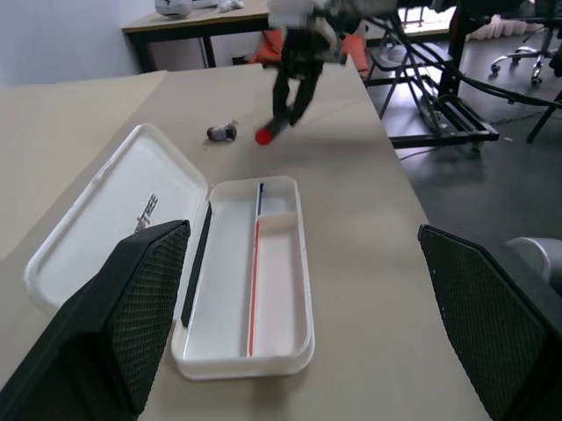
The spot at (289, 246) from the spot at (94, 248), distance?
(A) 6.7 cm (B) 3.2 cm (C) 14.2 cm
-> (C)
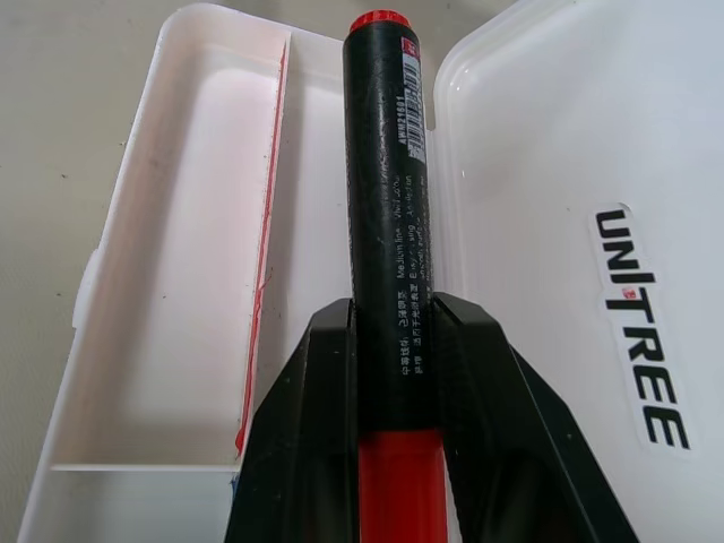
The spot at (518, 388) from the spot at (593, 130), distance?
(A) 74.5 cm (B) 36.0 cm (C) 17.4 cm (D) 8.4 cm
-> (D)
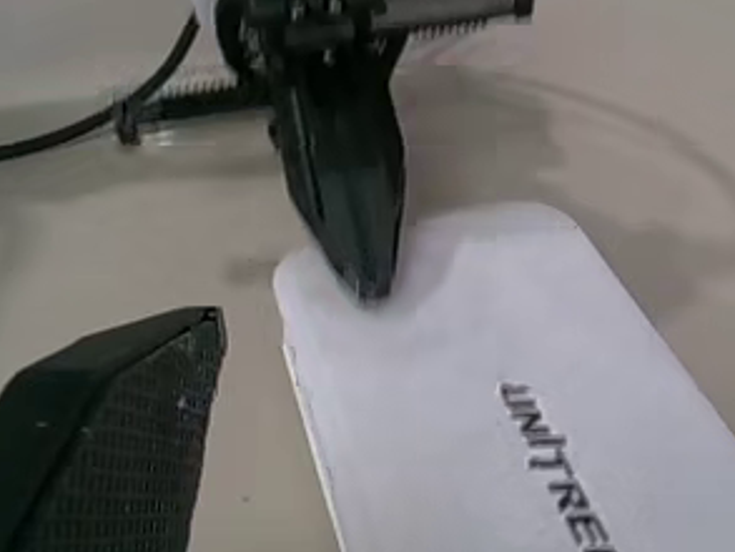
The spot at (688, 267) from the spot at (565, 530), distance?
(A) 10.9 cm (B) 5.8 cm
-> (A)
